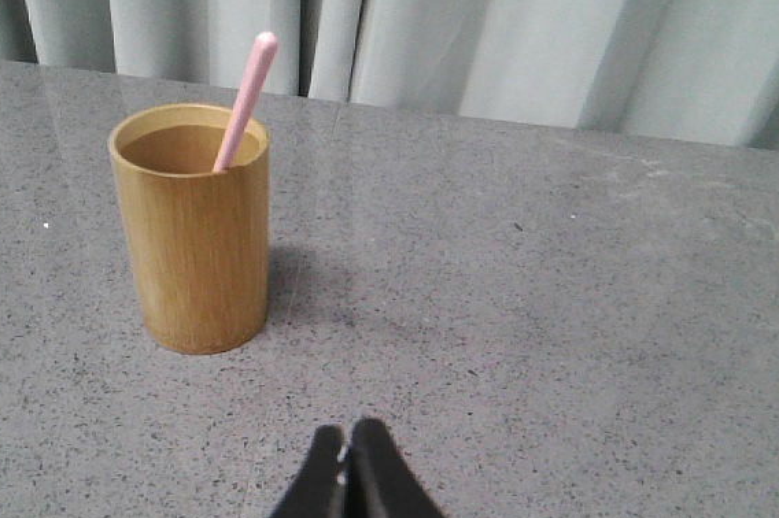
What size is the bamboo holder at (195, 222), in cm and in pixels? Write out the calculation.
Physical size ≈ 14.6 cm
Edge pixels: (188, 104), (188, 352)
Size in pixels = 352 - 104 = 248 px
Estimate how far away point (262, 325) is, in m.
0.437
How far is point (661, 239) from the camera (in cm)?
55.5
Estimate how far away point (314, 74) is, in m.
0.693
